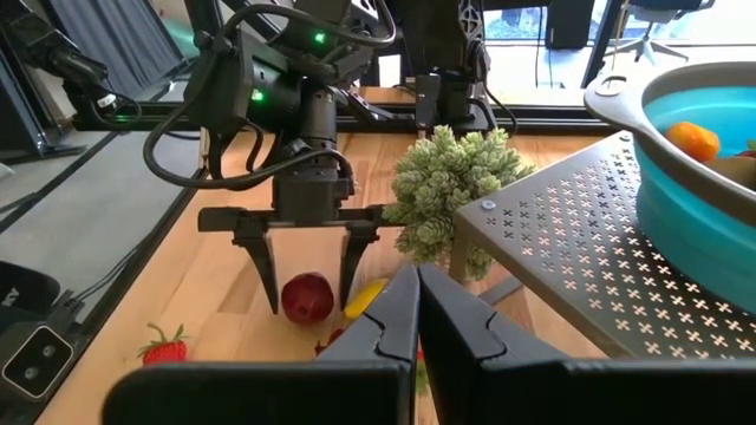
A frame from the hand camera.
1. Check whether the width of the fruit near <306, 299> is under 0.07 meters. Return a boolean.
True
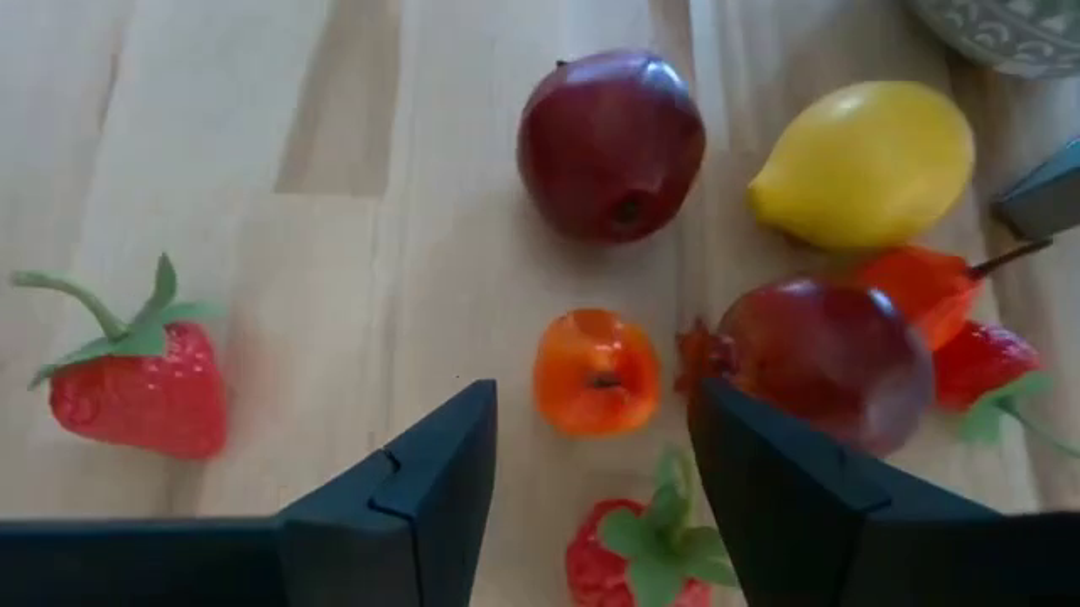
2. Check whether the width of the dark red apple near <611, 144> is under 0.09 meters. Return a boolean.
True
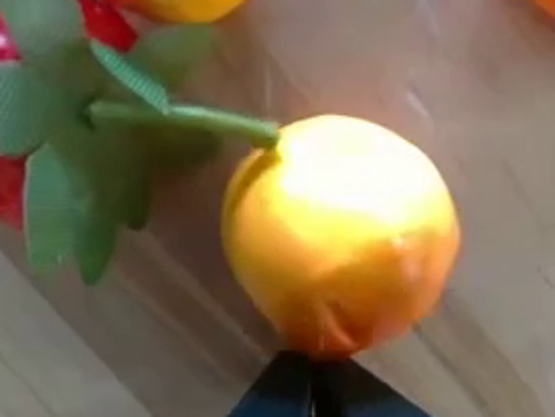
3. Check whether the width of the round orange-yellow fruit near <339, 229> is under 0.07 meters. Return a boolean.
True
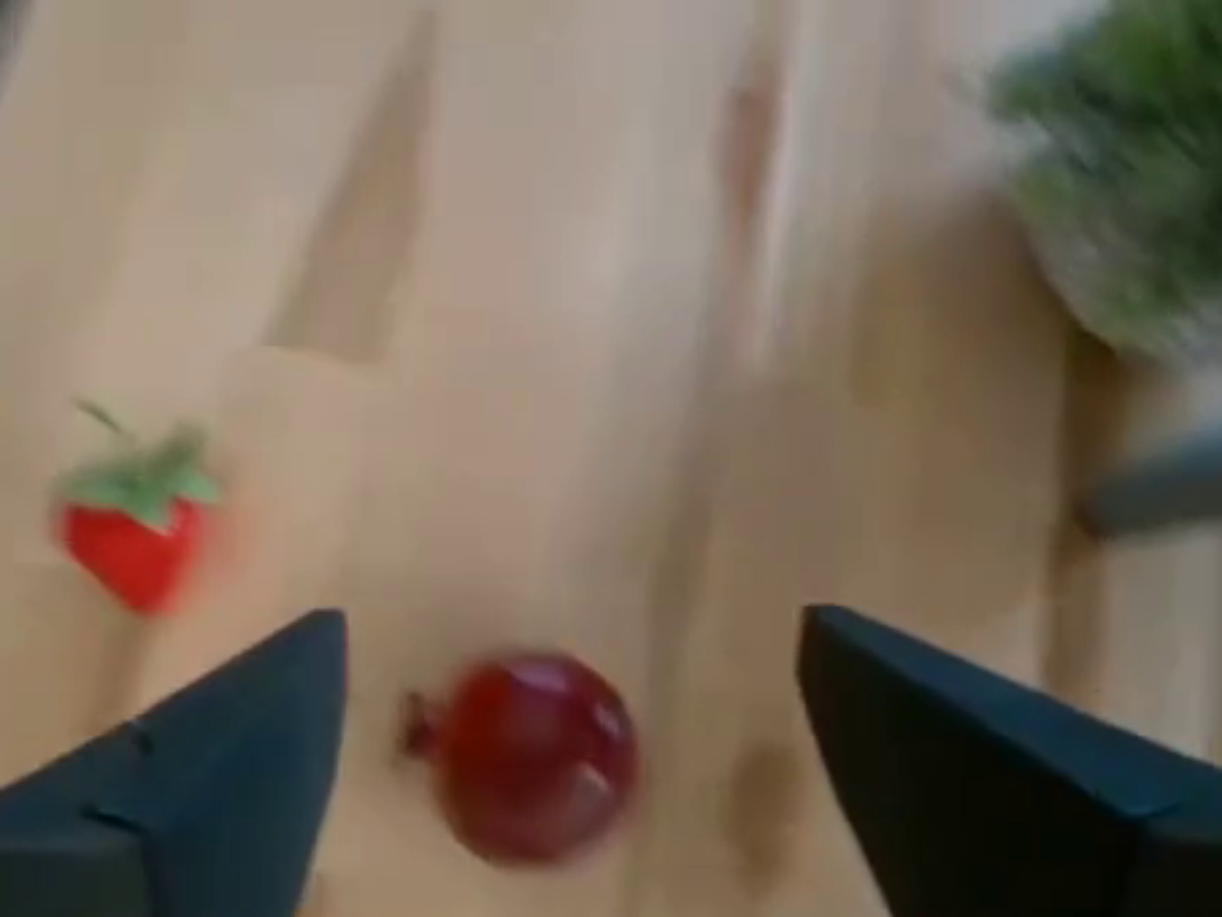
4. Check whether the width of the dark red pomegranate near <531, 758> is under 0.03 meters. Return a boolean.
False
